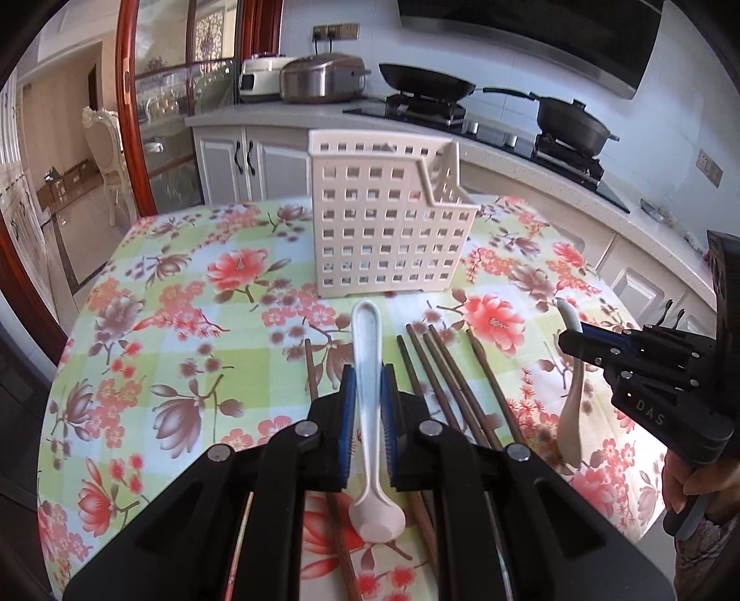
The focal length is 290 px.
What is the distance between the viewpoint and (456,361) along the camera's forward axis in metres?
0.25

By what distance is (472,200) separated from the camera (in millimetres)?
238

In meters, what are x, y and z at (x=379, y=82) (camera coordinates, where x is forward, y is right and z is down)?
(0.969, 0.047, -0.964)

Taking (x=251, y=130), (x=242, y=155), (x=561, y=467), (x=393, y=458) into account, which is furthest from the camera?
(x=242, y=155)

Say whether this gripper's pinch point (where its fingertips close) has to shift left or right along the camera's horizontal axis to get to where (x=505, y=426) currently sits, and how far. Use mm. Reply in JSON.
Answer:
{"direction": "right", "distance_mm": 114}

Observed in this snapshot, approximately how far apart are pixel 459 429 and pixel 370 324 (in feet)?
0.40

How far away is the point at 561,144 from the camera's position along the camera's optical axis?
56.9 centimetres

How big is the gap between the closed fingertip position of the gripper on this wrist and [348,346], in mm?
118

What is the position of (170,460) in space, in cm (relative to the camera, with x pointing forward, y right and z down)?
(15.3, -15.0, 11.8)

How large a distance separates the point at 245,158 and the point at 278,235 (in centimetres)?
72.9

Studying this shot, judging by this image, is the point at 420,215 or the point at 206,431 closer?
the point at 206,431

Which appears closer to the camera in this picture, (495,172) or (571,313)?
(571,313)

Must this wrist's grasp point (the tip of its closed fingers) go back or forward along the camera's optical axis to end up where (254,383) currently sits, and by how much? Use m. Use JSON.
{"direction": "forward", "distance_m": 0.081}

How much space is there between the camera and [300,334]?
251 mm

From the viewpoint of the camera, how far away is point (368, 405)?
0.12m

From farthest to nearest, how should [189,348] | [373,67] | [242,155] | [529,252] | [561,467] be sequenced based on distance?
[373,67], [242,155], [529,252], [189,348], [561,467]

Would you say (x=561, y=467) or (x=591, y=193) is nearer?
(x=561, y=467)

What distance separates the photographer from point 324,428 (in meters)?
0.08

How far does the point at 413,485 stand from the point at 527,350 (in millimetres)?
249

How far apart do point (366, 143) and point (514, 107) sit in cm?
99.8

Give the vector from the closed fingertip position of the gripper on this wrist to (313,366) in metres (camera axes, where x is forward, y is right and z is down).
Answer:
(0.100, -0.046, 0.017)

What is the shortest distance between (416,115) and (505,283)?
0.65 meters

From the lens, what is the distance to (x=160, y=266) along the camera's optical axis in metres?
0.30

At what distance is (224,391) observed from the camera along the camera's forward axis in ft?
0.66

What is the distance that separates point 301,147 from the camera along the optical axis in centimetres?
73.6

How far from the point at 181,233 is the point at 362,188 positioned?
313 millimetres

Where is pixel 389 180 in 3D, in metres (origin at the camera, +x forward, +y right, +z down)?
(0.201, 0.015, -0.093)
